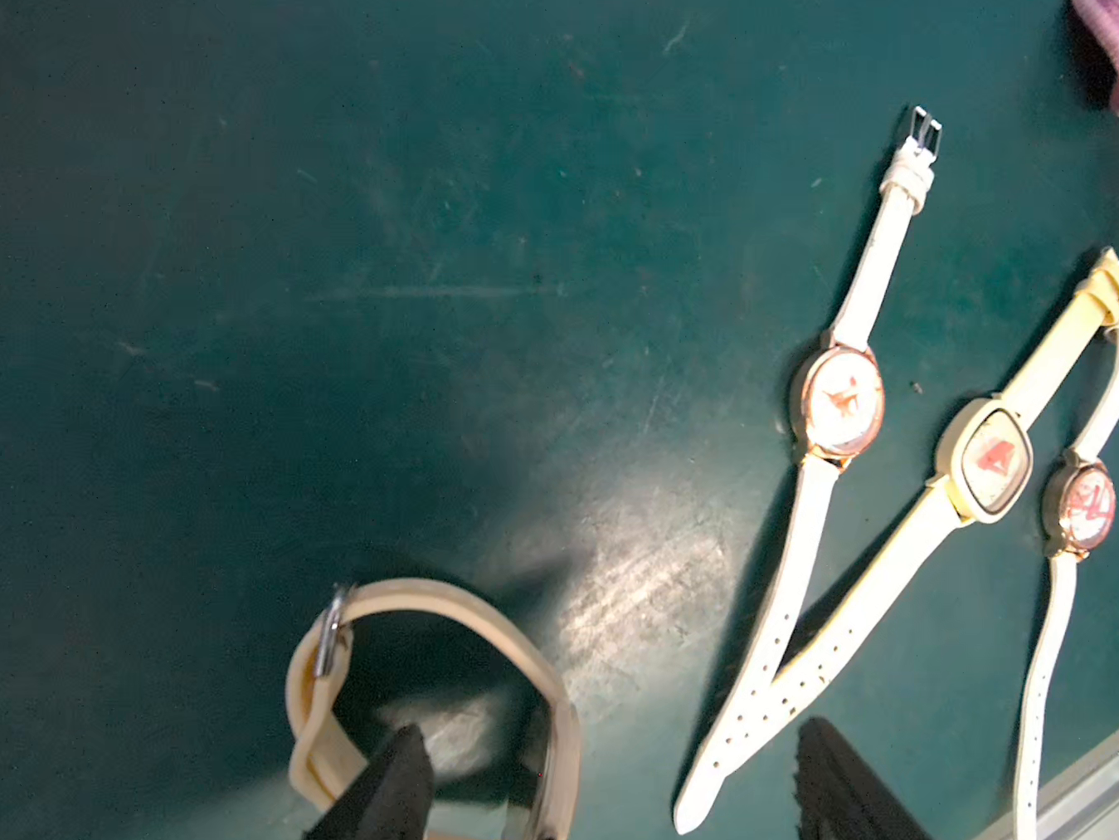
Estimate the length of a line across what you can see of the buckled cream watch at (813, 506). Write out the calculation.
Real size ≈ 18.6 cm
Opposite edges: (741, 764), (924, 110)
Size in pixels = √((924 - 741)² + (764 - 110)²) = 679 px
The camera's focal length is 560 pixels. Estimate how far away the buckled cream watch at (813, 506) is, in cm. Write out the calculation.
Distance from the camera = focal length × real size / size in pixels = 560 × 18.6 / 679 = 15.3 cm
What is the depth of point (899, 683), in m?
0.18
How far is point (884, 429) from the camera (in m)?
0.17
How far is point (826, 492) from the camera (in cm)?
15.9
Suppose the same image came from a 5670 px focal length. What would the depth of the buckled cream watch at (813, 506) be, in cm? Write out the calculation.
Distance from the camera = focal length × real size / size in pixels = 5670 × 18.6 / 679 = 155.3 cm
